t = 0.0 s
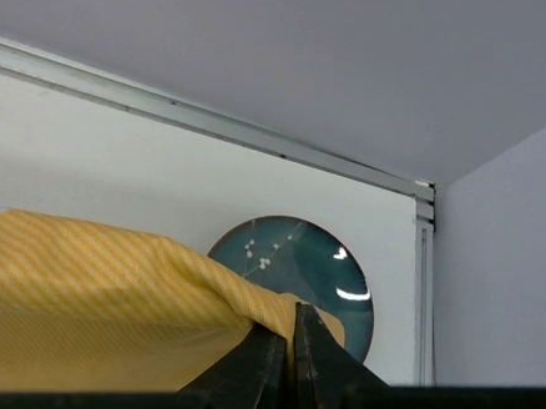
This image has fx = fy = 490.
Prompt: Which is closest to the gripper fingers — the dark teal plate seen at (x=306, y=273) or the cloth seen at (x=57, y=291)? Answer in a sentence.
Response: Of the two candidates, the dark teal plate seen at (x=306, y=273) and the cloth seen at (x=57, y=291), the one nearest the TCP is the cloth.

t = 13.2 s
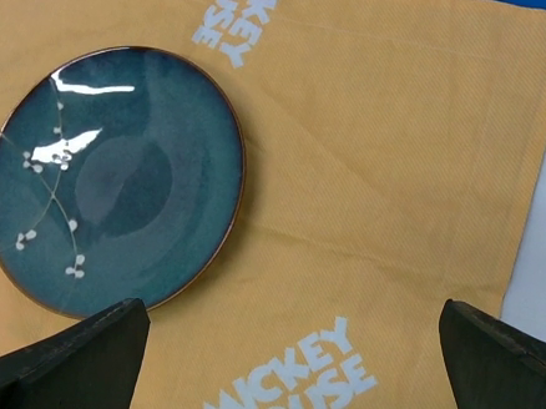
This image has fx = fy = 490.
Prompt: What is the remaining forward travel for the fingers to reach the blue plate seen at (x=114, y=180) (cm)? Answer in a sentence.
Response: Projected onto the approach axis, the distance from the fingertips to the blue plate seen at (x=114, y=180) comes to 20.6 centimetres.

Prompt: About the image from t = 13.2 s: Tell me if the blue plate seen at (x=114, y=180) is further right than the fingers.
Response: Nope.

